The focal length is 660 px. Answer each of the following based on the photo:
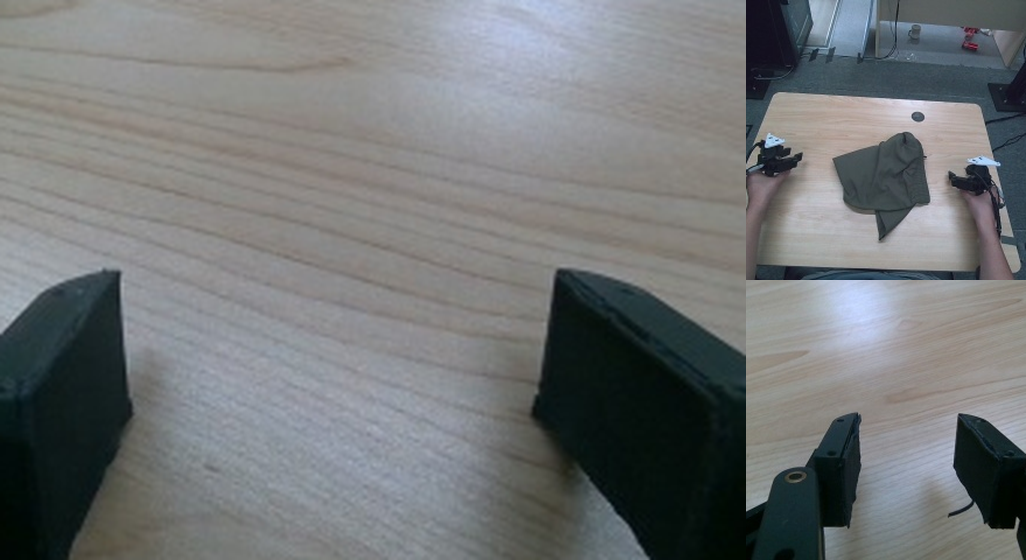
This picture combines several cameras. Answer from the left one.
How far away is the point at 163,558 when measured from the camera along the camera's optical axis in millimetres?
94

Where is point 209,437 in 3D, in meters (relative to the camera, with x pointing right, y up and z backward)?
(-0.027, -0.026, -0.103)

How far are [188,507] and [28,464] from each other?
0.04 m

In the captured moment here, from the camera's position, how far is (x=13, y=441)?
0.189 ft

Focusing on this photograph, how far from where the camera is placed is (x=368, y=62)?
5.74 inches

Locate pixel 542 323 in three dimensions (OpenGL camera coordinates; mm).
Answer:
(29, -8, -121)

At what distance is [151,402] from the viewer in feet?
0.34

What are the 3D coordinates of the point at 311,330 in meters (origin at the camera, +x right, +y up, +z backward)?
(-0.011, -0.009, -0.114)

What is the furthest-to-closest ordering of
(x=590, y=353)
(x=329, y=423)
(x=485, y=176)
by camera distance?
1. (x=485, y=176)
2. (x=329, y=423)
3. (x=590, y=353)

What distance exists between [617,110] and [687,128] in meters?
0.01

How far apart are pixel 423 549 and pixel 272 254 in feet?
0.18

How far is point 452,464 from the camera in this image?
4.20 inches

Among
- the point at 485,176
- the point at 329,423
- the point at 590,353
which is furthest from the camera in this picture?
the point at 485,176

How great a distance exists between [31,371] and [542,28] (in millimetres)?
137

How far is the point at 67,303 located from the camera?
0.249 ft

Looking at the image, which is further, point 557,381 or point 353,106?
point 353,106

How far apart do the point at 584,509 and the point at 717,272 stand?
5.3cm

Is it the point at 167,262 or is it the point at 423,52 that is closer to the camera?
the point at 167,262

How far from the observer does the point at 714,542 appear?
6.9 centimetres

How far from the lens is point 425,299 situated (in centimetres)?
12.0

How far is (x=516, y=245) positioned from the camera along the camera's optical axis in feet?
0.42

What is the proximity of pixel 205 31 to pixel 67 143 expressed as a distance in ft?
0.14
